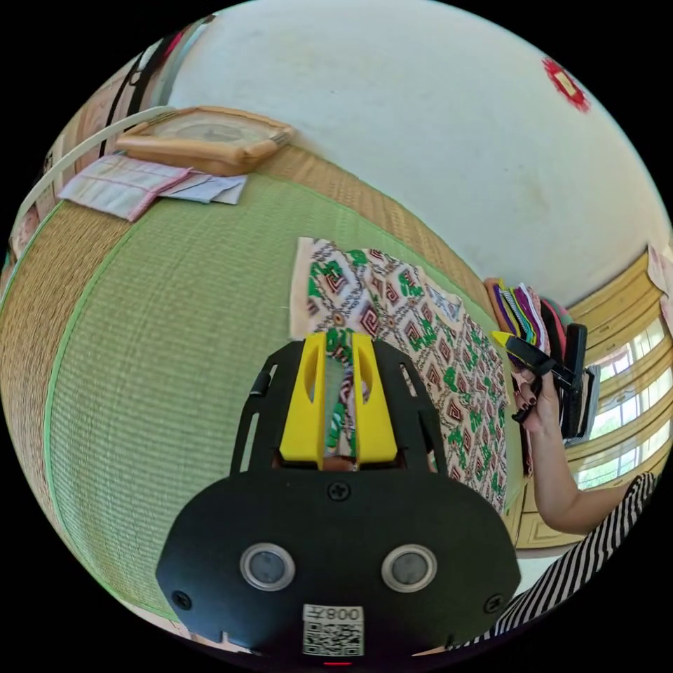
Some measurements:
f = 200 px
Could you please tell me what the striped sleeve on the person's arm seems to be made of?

The sleeve seems to be made of fabric.

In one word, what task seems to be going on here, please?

Folding

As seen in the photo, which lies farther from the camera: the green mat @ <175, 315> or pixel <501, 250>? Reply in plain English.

Pixel <501, 250> is deeper.

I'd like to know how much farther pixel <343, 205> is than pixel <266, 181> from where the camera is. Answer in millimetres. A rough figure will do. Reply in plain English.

By about 124mm.

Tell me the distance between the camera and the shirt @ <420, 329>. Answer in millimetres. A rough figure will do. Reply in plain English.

The camera is 463mm from the shirt @ <420, 329>.

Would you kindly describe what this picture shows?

A wide fisheye view shows a black gripper with yellow fingers holding a patterned cloth over a green woven mat, with a person in a striped sleeve holding another gripper near a stack of folded fabrics.

